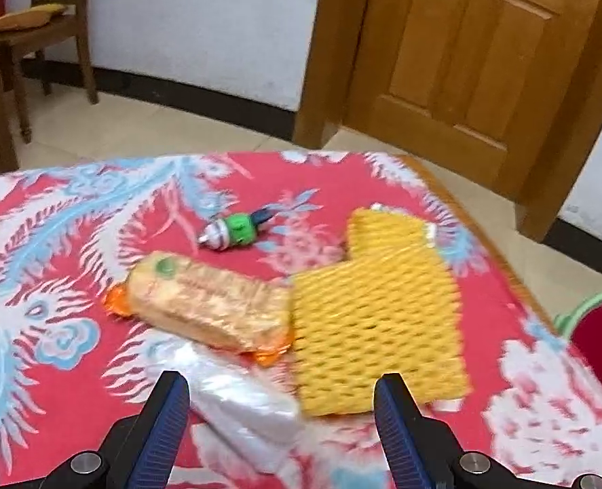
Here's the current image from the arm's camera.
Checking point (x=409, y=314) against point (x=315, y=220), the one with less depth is point (x=409, y=314).
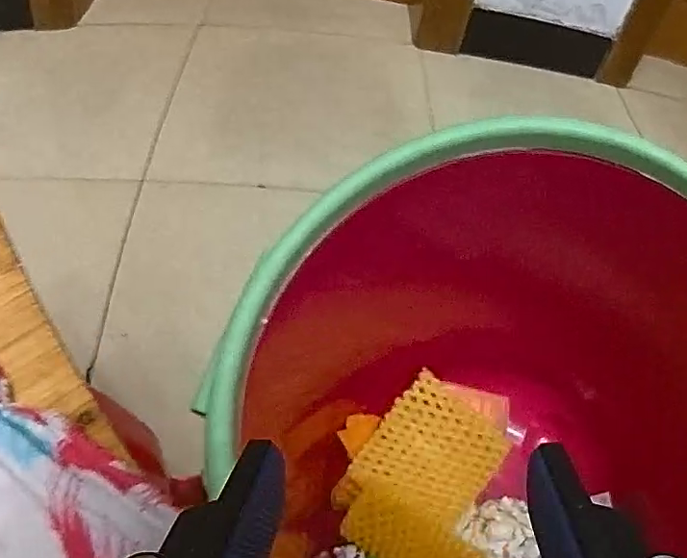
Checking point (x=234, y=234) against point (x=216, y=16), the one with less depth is point (x=234, y=234).
